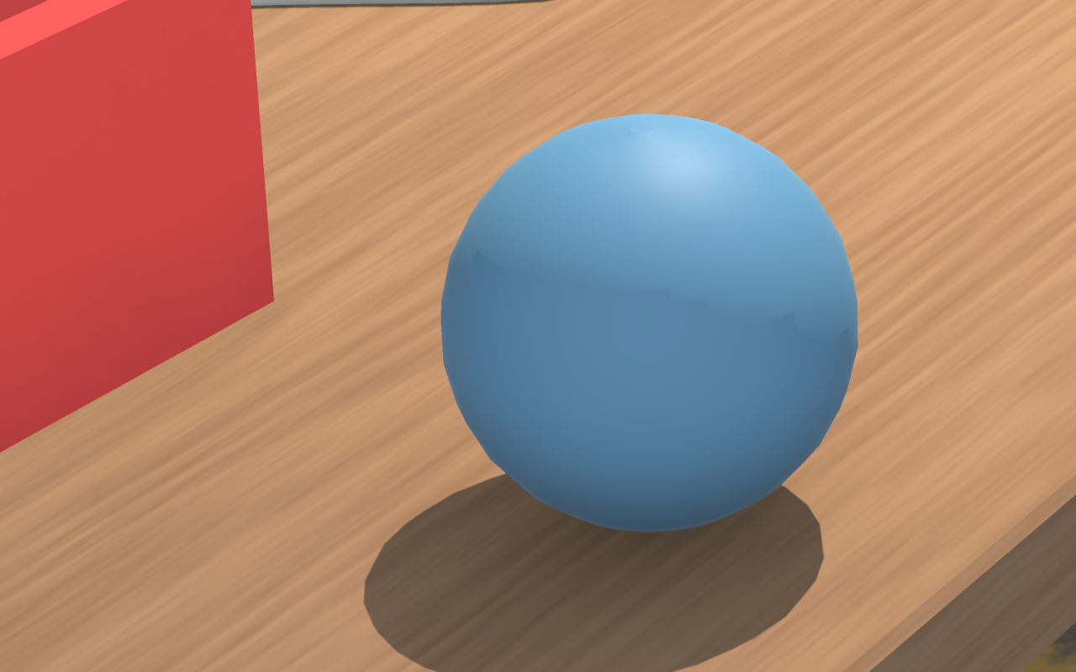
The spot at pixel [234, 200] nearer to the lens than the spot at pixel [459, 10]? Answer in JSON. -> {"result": true}
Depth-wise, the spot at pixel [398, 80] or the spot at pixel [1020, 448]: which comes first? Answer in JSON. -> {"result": "spot at pixel [1020, 448]"}
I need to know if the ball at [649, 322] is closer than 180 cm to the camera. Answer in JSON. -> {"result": true}
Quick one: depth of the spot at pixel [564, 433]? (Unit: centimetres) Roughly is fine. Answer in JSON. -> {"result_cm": 80}
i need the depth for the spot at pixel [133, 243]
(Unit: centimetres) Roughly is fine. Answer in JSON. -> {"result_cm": 89}
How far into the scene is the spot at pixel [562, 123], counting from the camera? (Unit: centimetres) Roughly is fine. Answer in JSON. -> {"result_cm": 101}
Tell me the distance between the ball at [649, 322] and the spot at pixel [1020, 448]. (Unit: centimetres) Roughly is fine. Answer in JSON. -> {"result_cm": 10}
